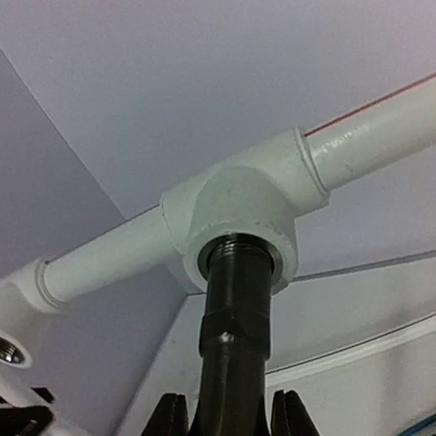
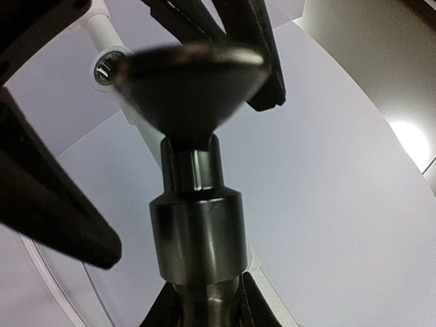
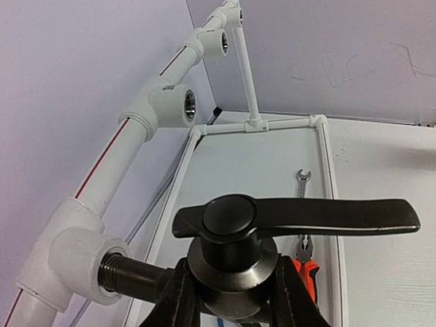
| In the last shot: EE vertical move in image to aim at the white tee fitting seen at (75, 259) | Down. |
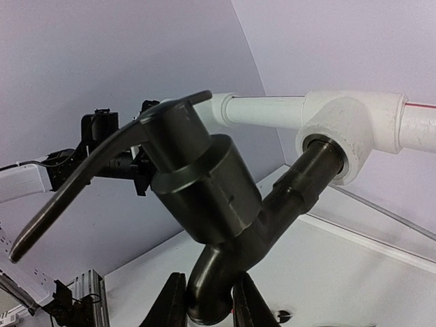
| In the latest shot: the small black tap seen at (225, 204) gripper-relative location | 0.4 centimeters to the right, 4.8 centimeters up, 0.6 centimeters back. |
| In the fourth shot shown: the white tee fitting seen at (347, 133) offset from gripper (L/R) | 6.2 centimeters to the right. |
